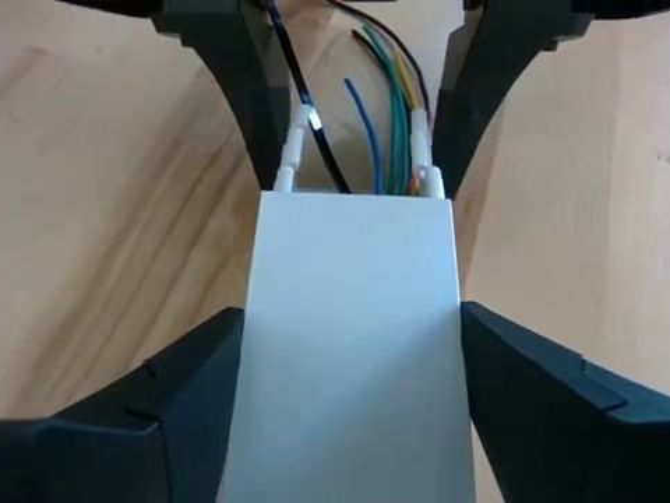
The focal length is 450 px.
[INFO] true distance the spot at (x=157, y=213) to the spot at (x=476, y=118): 11.3 cm
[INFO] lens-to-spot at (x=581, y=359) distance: 7.6 cm
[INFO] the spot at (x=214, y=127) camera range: 18.0 cm
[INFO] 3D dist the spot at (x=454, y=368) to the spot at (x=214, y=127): 13.4 cm
